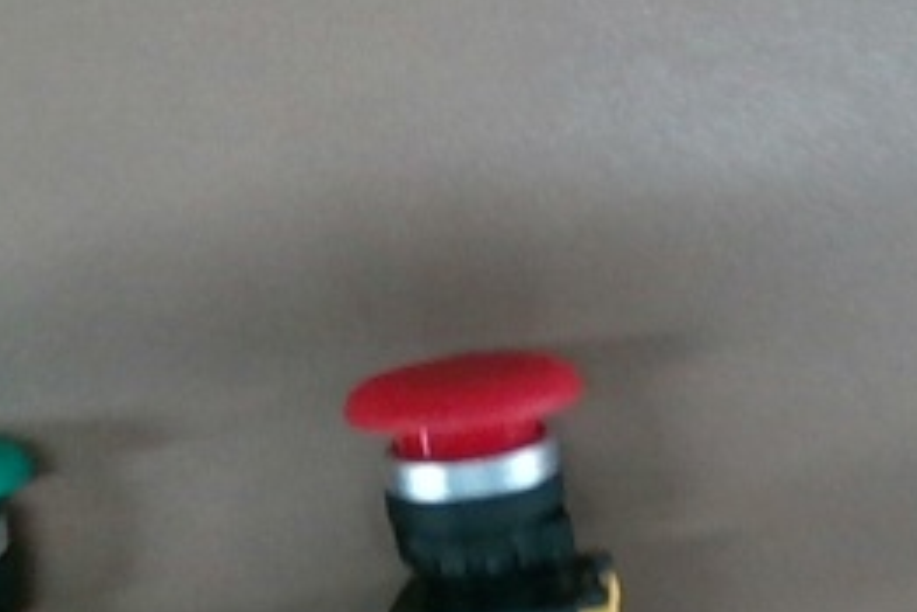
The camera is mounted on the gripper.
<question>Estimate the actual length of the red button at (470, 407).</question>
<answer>3.6 centimeters</answer>
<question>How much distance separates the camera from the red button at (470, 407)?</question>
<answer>21.8 centimeters</answer>
